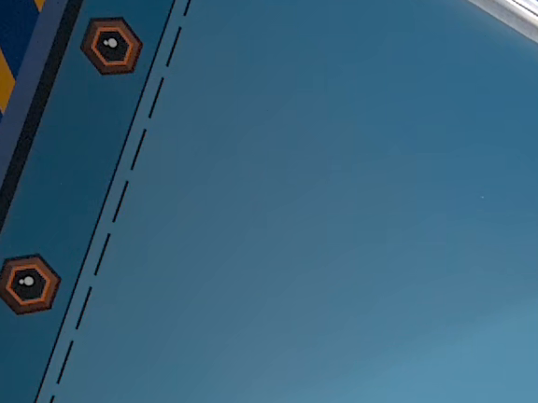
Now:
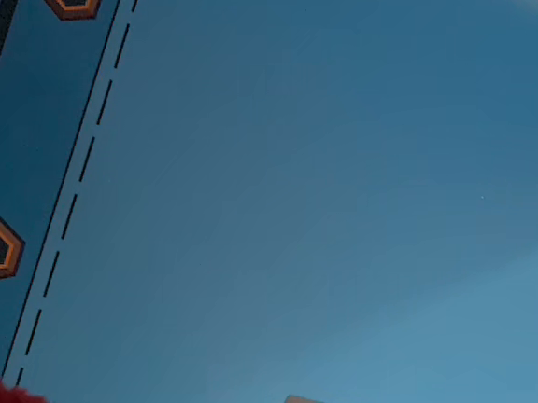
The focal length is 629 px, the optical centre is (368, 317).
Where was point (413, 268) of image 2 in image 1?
[426, 307]
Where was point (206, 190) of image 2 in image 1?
[230, 231]
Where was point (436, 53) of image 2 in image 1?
[451, 103]
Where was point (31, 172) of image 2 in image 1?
[69, 212]
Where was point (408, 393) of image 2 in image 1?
out of view
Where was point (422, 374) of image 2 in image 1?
out of view
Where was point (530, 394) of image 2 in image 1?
out of view
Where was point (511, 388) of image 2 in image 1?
out of view
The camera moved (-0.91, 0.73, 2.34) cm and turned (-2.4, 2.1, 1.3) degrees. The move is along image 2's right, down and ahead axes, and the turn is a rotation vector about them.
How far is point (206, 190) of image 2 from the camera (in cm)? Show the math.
Match in image 1: (230, 231)
Lens distortion: small, but non-square pixels can throw off triangulation
Estimated depth ≈ 52.9 cm
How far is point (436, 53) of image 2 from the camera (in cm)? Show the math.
Match in image 1: (451, 103)
Lens distortion: small, but non-square pixels can throw off triangulation
Estimated depth ≈ 59.8 cm
